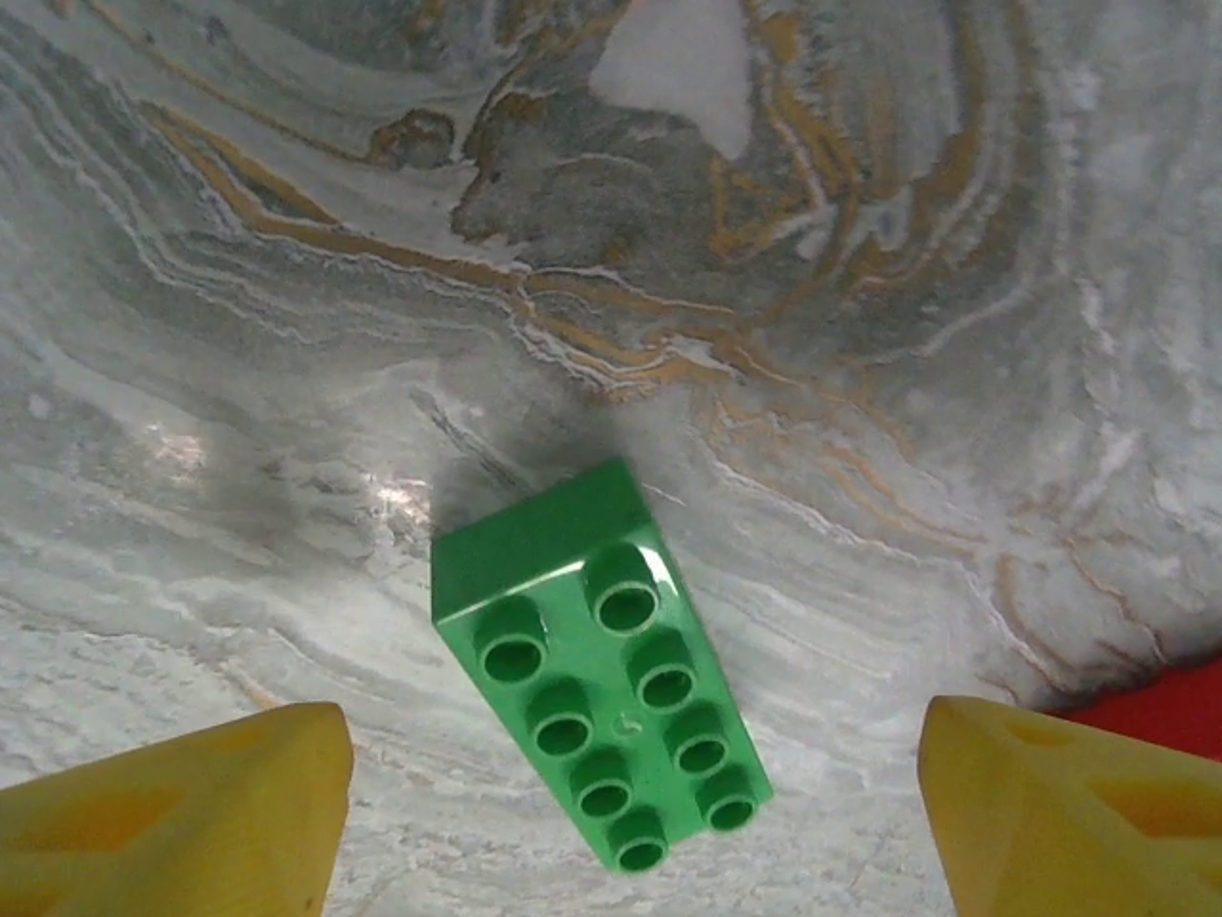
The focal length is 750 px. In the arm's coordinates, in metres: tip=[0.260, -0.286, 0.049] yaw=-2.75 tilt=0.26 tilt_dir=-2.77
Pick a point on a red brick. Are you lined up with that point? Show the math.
Red brick: at (1171, 692)
Spot straight below the gripper: (605, 669)
Gap right in the picture ≈ 0.125 m
Gap up in the picture ≈ -0.043 m
Picture right, in the arm's axes = (cos(yaw), sin(yaw)) = (cos(-2.75), sin(-2.75)) = (-0.924, -0.382)
Picture up, in the arm's axes = (-sin(yaw), cos(yaw)) = (0.382, -0.924)
Move = gap right × picture right + gap up × picture up = 0.125 × (-0.924, -0.382) + (-0.043) × (0.382, -0.924) = (-0.132, -0.008) m
New position = tip + move = (0.260, -0.286) + (-0.132, -0.008) = (0.128, -0.294) m
Distance to move = √((-0.132)² + (-0.008)²) = 0.132 m
Lined up (within 0.02 m)? 0.132 ≥ 0.02, so no
